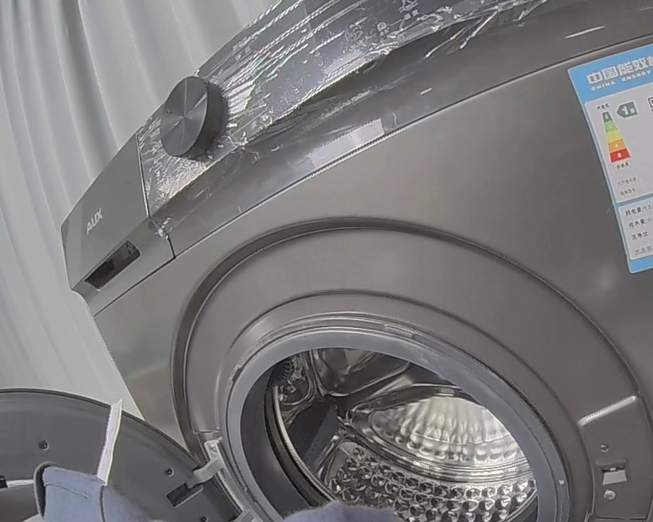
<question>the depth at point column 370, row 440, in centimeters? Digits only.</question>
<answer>61.4</answer>
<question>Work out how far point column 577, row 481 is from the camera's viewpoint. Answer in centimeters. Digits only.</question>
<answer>19.7</answer>
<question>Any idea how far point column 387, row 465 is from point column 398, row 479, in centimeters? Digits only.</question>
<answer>3.6</answer>
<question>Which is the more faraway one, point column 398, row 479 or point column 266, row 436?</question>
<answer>point column 398, row 479</answer>
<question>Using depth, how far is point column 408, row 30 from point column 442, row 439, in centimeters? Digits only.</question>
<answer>56.5</answer>
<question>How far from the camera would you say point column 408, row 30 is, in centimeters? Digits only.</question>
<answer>18.7</answer>
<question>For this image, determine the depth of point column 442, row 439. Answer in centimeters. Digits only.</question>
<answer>54.5</answer>
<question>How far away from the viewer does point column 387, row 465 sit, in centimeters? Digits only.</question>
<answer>53.7</answer>
